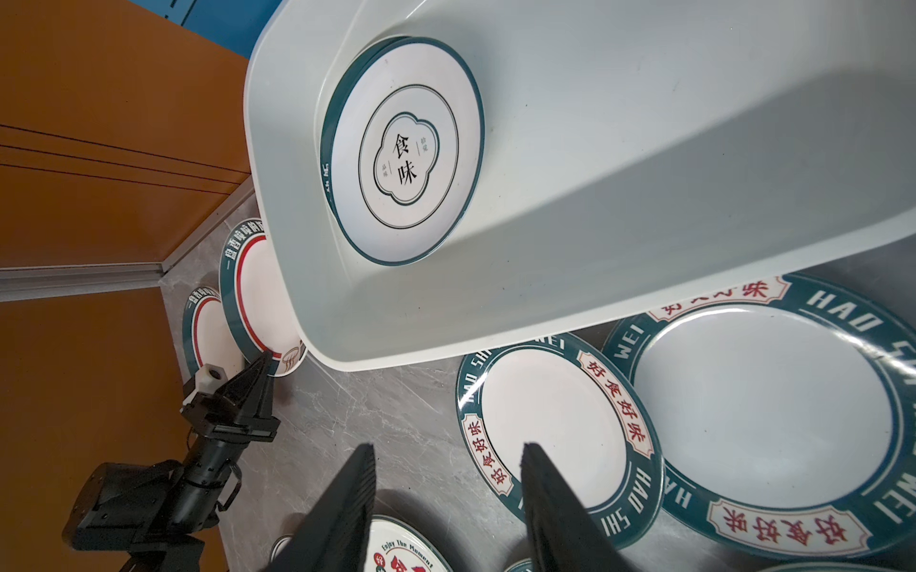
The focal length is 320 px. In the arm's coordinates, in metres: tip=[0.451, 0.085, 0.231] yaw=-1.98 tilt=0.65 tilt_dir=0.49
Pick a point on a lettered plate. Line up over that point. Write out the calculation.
Lettered plate: pixel (542, 392)
Where the gripper would land: (563, 329)
Offset right in the image ≈ -0.020 m
Offset up in the image ≈ -0.060 m
Image right, in the arm's axes = (cos(yaw), sin(yaw)) = (cos(-1.98), sin(-1.98)) = (-0.398, -0.917)
Image up, in the arm's axes = (-sin(yaw), cos(yaw)) = (0.917, -0.398)
Move = offset right * image right + offset up * image up = -0.020 * (-0.398, -0.917) + (-0.060) * (0.917, -0.398) = (-0.047, 0.042) m
New position = tip + move = (0.451, 0.085) + (-0.047, 0.042) = (0.404, 0.127) m
Length of the move = sqrt((-0.047)^2 + 0.042^2) = 0.063 m
Lined up before the move (within 0.02 m)? 0.063 >= 0.02, so no
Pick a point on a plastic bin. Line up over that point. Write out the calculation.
Plastic bin: pixel (701, 148)
Where the gripper would land: (563, 329)
Offset right in the image ≈ 0.084 m
Offset up in the image ≈ 0.124 m
Image right, in the arm's axes = (cos(yaw), sin(yaw)) = (cos(-1.98), sin(-1.98)) = (-0.398, -0.917)
Image up, in the arm's axes = (-sin(yaw), cos(yaw)) = (0.917, -0.398)
Move = offset right * image right + offset up * image up = 0.084 * (-0.398, -0.917) + 0.124 * (0.917, -0.398) = (0.080, -0.126) m
New position = tip + move = (0.451, 0.085) + (0.080, -0.126) = (0.531, -0.041) m
Length of the move = sqrt(0.080^2 + (-0.126)^2) = 0.149 m
Lined up before the move (within 0.02 m)? 0.149 >= 0.02, so no
